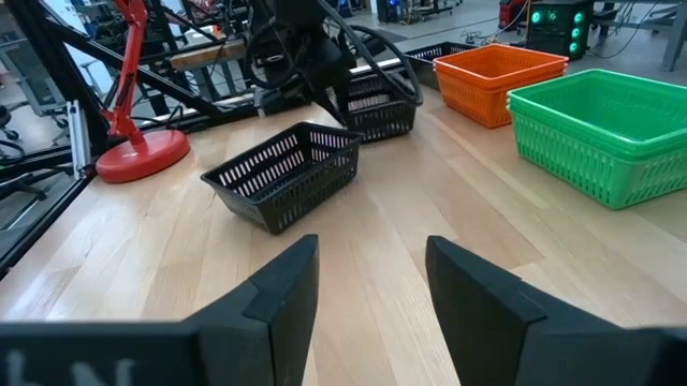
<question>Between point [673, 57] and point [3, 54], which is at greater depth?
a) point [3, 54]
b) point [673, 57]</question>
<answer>a)</answer>
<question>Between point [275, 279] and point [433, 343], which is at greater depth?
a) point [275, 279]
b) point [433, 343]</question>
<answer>b)</answer>
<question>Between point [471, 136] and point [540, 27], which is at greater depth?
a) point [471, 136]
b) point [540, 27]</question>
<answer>b)</answer>
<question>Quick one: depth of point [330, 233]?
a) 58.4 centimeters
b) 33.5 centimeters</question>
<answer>b)</answer>
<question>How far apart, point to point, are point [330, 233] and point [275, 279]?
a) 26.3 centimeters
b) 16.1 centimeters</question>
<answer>a)</answer>
